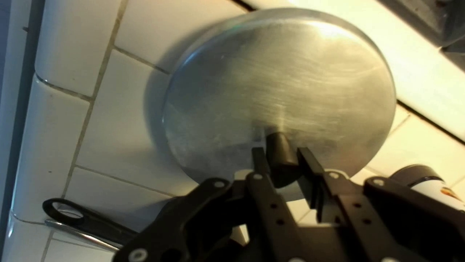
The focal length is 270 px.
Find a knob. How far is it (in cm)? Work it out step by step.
Position in the image: (280, 149)
Endpoints: (275, 132), (288, 184)
Apparent size = sqrt((288 - 275)^2 + (184 - 132)^2) = 54 px
True size ≈ 3.4 cm
Depth = focal length * true size / apparent size = 270 * 3.4 / 54 = 17.0 cm
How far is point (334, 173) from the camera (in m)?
0.130
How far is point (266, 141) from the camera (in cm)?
17.5
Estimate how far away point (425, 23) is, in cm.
18.1
